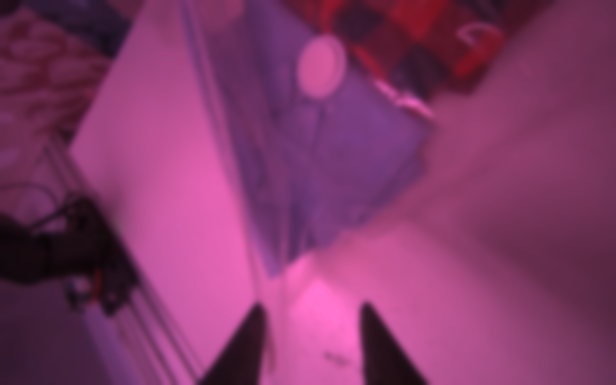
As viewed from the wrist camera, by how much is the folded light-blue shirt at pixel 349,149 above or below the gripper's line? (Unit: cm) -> up: 3.4 centimetres
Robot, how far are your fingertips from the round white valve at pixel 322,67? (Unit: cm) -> 17.2 centimetres
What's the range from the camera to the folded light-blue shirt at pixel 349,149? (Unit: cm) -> 18.7 centimetres
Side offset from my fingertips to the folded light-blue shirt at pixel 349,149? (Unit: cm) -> right: 3.5 centimetres
